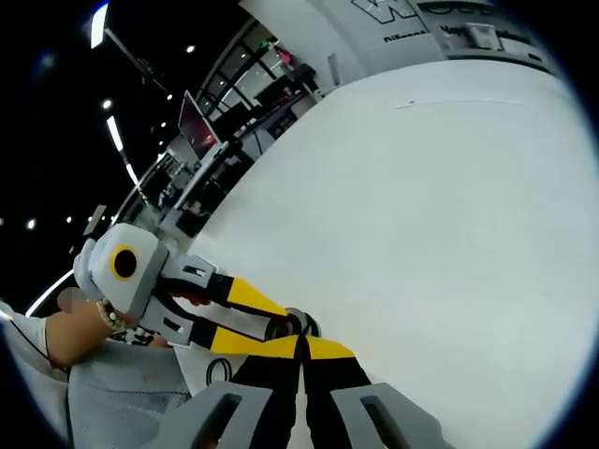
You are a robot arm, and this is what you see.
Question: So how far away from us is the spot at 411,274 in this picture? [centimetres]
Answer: 12.2 centimetres

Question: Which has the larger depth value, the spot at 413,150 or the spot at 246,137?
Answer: the spot at 246,137

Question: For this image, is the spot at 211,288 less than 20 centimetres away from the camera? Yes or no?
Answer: yes

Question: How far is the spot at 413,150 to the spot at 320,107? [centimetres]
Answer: 61.6 centimetres

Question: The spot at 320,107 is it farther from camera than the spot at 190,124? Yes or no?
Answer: yes

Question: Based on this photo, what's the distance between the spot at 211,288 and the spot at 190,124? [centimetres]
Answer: 71.8 centimetres

